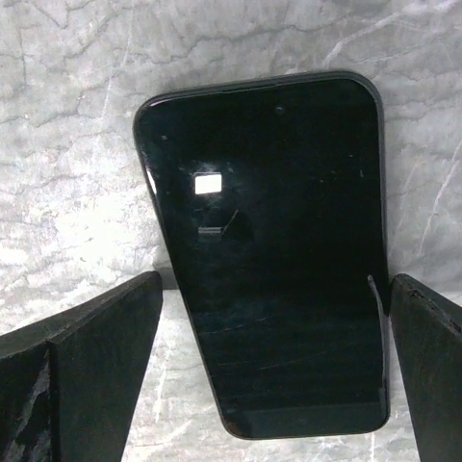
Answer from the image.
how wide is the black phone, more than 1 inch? yes
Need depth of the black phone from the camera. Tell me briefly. The depth of the black phone is 4.9 inches.
